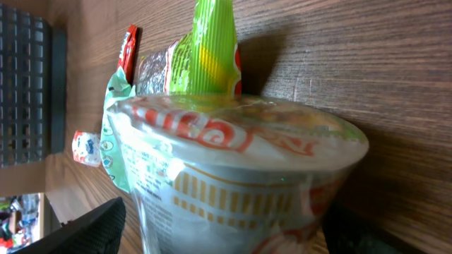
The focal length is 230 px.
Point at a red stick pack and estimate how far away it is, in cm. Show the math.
Pixel: (129, 43)
Opposite edges: (125, 73), (130, 26)
Span in pixels = √((130 - 125)² + (73 - 26)²) = 47 px
Actual span ≈ 6.1 cm
Distance = focal length × actual span / span in pixels = 230 × 6.1 / 47 = 29.9 cm
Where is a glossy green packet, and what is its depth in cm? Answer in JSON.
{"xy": [195, 68], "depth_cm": 12.4}
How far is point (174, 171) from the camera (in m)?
0.062
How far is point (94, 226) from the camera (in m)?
0.074
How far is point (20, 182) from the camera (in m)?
0.777
